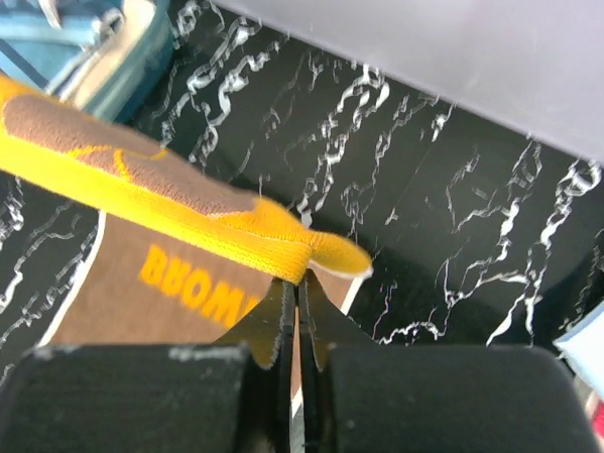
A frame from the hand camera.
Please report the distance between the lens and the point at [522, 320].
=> I'd say 32.9 centimeters.
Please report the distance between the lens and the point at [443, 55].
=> I'd say 34.1 centimeters.
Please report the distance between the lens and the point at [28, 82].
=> I'd say 42.8 centimeters.
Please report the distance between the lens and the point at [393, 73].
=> I'd say 40.0 centimeters.
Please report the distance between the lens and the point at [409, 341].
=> I'd say 33.9 centimeters.
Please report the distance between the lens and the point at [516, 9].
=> I'd say 26.2 centimeters.
